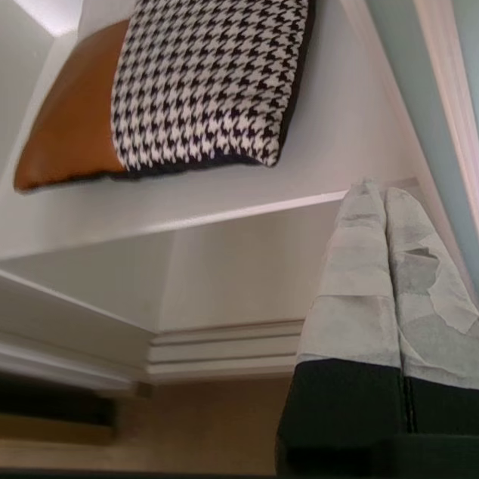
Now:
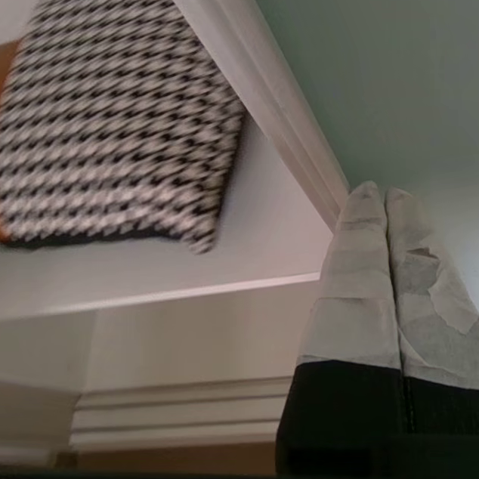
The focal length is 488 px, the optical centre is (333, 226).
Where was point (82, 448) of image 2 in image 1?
[157, 378]
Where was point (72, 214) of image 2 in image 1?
[172, 144]
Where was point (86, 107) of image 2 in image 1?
[183, 62]
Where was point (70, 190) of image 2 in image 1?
[171, 126]
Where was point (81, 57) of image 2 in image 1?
[176, 27]
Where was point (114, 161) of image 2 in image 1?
[205, 100]
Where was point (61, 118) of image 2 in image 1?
[164, 72]
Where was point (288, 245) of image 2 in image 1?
[335, 168]
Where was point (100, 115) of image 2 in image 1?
[194, 67]
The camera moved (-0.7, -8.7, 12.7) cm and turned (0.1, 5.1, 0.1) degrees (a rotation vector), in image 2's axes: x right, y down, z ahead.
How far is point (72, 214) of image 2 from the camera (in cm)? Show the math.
In image 1: (172, 144)
Lens distortion: small
Corrected for the turn = (172, 144) rotated by (-0.1, -5.1, -0.1) degrees = (122, 142)
Parallax in y = 142 - 214 = -72 px
Pixels from centre = 142 - 226 = -84 px
Depth = (focal length · move down - pixels from centre · move ahead) / parallax = (488 · (-8.7) - (-84) · 12.7) / (-72) = (-4245.6 - (-1066.8)) / (-72) = -3178.8 / (-72) = 44.2 cm
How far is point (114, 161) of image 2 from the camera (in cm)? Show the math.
In image 1: (205, 100)
Lens distortion: small
Corrected for the turn = (205, 100) rotated by (-0.1, -5.1, -0.1) degrees = (157, 98)
Parallax in y = 98 - 161 = -63 px
Pixels from centre = 98 - 226 = -128 px
Depth = (focal length · move down - pixels from centre · move ahead) / parallax = (488 · (-8.7) - (-128) · 12.7) / (-63) = (-4245.6 - (-1625.6)) / (-63) = -2620 / (-63) = 41.6 cm
